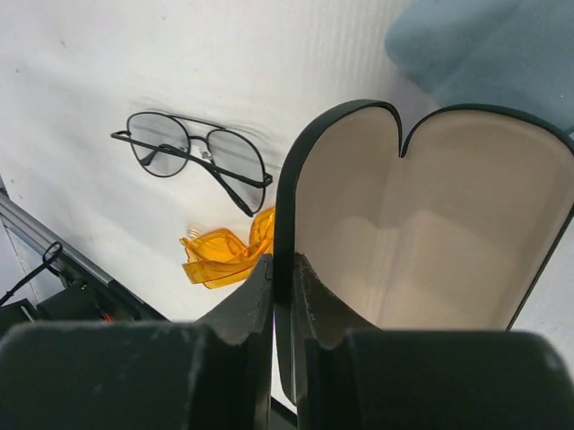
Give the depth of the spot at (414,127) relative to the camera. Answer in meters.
Approximately 0.153 meters.
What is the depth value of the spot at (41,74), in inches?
It's 12.9 inches away.
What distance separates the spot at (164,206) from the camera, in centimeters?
It's roughly 30.0 centimeters from the lens.
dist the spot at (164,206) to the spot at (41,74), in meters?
Somewhere around 0.181 meters.
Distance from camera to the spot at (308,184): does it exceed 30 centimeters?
No.
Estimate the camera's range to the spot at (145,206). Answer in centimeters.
Depth: 31.9 centimeters.
